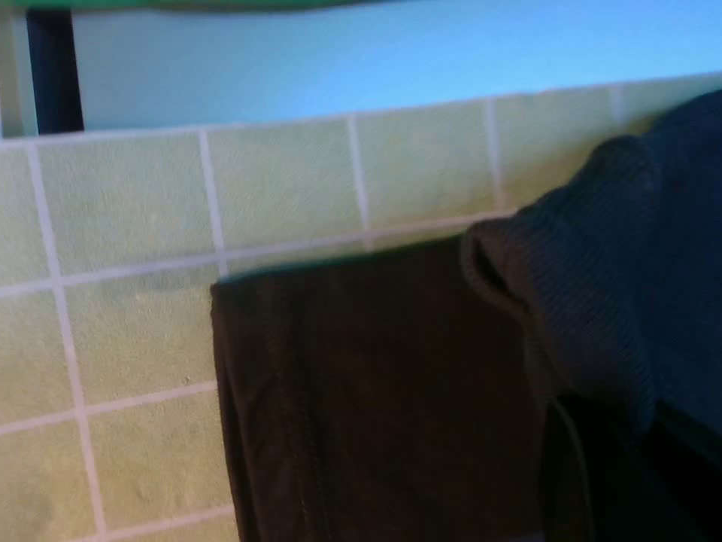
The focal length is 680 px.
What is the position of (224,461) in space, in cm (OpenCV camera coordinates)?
(-4.0, 5.5, 19.6)

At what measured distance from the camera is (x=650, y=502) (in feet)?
0.29

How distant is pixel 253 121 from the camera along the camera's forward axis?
0.20 metres

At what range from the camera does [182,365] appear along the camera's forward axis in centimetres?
19.2

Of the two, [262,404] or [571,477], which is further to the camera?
[262,404]

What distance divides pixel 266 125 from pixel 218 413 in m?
0.09

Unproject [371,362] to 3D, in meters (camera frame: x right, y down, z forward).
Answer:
(0.003, 0.028, 0.210)

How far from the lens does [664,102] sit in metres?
0.24

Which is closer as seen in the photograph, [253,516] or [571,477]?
[571,477]

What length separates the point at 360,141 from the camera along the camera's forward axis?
206mm

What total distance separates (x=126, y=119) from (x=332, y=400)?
10.3cm

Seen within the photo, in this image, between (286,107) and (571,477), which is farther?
(286,107)

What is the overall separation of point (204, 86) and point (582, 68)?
127mm

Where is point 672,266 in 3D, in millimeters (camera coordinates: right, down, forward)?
(104, -1, 230)

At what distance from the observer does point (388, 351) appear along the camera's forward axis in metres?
0.21

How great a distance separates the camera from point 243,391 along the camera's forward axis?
0.20m

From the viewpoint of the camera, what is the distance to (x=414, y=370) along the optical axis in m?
0.21

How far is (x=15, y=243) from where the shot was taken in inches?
6.96

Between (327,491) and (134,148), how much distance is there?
11.3 centimetres
